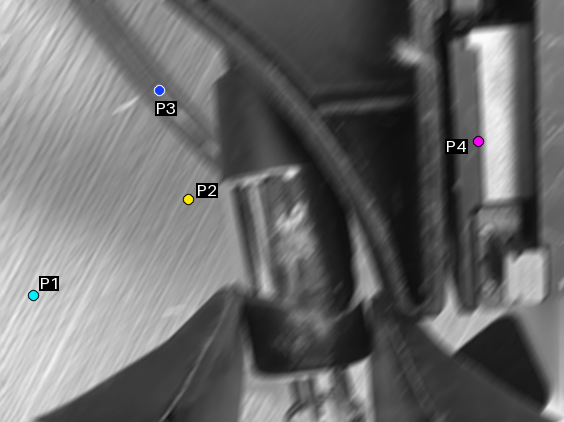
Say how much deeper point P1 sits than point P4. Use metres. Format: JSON {"result_m": 0.181}
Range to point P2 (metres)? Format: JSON {"result_m": 0.305}
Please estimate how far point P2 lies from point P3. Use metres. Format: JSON {"result_m": 0.051}
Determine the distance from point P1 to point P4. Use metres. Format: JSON {"result_m": 0.231}
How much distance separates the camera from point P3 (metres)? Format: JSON {"result_m": 0.282}
